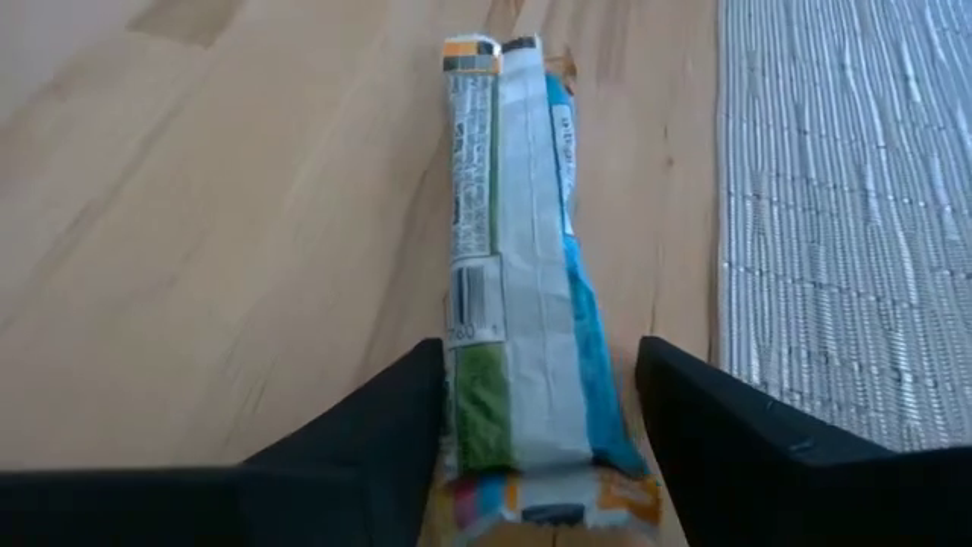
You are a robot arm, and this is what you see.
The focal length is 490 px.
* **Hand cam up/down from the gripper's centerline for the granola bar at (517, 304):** Up
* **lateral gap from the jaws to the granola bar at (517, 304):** 0.7cm left
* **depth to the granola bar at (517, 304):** 9.1cm
